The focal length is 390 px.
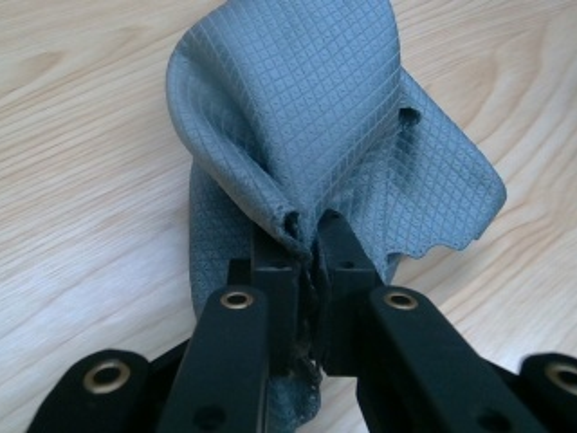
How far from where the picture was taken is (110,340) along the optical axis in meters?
0.108

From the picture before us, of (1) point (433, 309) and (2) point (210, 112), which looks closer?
(1) point (433, 309)

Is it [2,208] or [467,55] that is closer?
[2,208]

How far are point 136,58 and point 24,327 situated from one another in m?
0.115

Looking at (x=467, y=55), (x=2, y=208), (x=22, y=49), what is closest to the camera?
(x=2, y=208)

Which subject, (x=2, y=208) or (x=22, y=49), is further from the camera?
(x=22, y=49)

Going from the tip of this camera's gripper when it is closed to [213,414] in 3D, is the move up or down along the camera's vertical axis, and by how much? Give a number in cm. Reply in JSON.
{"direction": "down", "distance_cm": 1.8}

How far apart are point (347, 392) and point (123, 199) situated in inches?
3.71

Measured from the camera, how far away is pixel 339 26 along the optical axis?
0.097 meters

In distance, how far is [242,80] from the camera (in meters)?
0.089

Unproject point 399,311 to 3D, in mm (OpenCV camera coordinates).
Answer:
(19, 16, 69)

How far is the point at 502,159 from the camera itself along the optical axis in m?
0.172

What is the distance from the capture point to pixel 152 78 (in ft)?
0.518

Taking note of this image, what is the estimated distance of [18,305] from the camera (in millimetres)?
107

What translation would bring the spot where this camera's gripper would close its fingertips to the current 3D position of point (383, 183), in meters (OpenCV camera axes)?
(0.027, -0.016, 0.005)

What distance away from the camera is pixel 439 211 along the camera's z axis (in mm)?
121

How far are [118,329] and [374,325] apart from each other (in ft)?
0.255

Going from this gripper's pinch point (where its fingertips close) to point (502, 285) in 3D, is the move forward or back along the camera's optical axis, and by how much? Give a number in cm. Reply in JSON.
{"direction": "forward", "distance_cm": 3.0}

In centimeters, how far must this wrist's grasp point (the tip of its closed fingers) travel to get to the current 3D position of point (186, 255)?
3.7

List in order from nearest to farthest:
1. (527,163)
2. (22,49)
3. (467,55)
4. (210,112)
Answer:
(210,112)
(22,49)
(527,163)
(467,55)

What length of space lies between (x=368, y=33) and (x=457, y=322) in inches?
3.71

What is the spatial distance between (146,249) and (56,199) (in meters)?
0.036

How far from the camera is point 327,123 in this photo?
93 millimetres

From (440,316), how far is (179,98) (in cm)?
7.4

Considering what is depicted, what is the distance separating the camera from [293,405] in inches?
3.45

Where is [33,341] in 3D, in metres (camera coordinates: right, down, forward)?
(-0.072, 0.035, 0.103)

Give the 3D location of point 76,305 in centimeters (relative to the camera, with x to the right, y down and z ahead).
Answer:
(-6.3, 2.6, 11.0)
